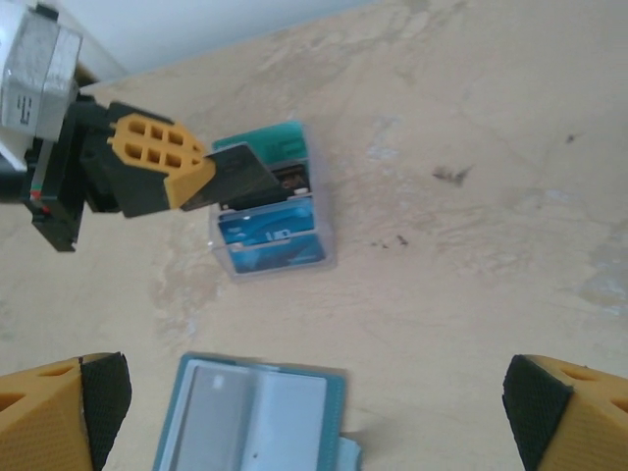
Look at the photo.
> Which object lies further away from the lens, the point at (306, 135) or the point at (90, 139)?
point at (306, 135)
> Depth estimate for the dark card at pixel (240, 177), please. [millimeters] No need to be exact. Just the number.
276
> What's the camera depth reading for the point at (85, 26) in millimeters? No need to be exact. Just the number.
627
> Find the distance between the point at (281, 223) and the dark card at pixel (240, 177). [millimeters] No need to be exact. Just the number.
72
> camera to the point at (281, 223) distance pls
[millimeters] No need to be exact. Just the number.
335
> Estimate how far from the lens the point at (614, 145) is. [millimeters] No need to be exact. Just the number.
307
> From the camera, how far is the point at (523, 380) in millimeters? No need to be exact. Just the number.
86
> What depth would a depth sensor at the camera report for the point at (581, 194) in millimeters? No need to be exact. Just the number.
300
